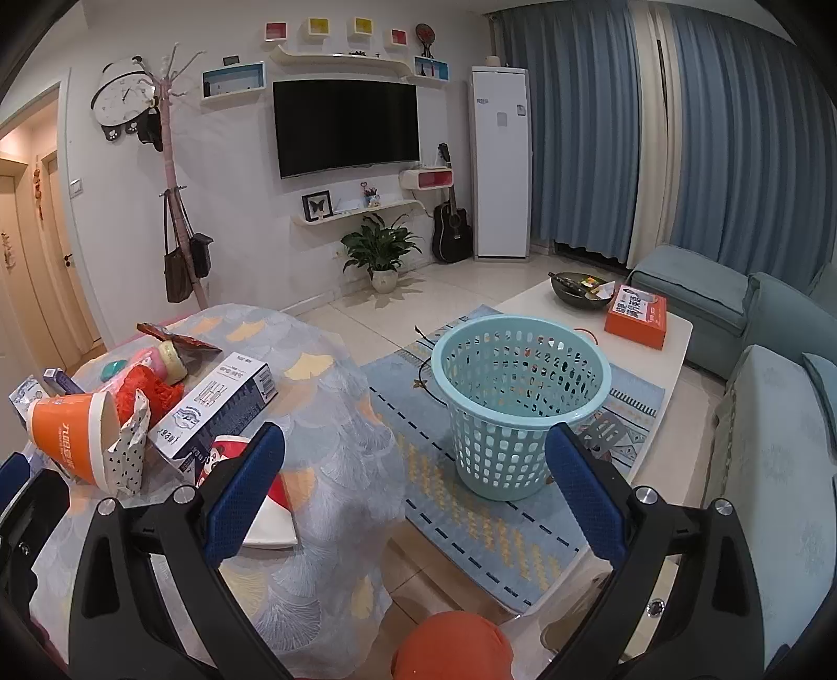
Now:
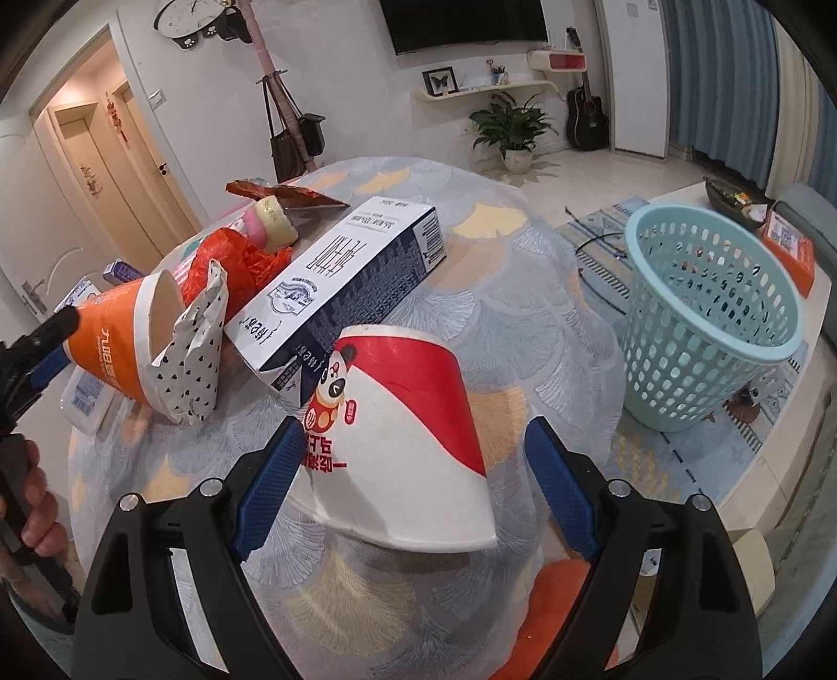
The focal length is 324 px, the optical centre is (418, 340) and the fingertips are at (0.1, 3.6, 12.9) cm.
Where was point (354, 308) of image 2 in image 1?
[222, 426]
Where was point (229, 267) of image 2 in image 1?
[148, 395]
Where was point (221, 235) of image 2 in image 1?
[139, 370]
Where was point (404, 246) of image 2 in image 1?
[249, 389]
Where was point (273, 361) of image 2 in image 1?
[178, 455]
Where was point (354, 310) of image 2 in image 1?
[222, 427]
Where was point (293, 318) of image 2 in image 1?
[188, 431]
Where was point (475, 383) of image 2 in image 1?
[288, 466]
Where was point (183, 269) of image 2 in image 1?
[111, 389]
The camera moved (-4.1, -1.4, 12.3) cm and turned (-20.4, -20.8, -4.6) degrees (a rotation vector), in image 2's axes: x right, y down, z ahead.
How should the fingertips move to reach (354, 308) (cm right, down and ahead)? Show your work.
Match in image 1: (222, 426)
Lens distortion: too large to triangulate
Depth by eye: about 16.3 cm
Right of the camera = (x - centre x) * depth / focal length = (354 - 418) * 16.3 / 324 = -3.2 cm
Down from the camera = (y - centre y) * depth / focal length = (308 - 340) * 16.3 / 324 = -1.6 cm
Offset = (right, down, depth) - fingertips = (-3.2, -1.6, 16.3) - (0.1, 3.6, 12.9) = (-3.3, -5.2, 3.4) cm
Between the fingers? no
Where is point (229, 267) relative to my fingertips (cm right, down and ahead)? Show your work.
Match in image 1: (148, 395)
Lens distortion: too large to triangulate
Depth by eye: about 18.1 cm
Right of the camera: about -12.3 cm
Down from the camera: about -4.7 cm
Offset = (right, down, depth) - fingertips = (-12.3, -4.7, 18.1) - (0.1, 3.6, 12.9) = (-12.4, -8.3, 5.2) cm
Between the fingers? no
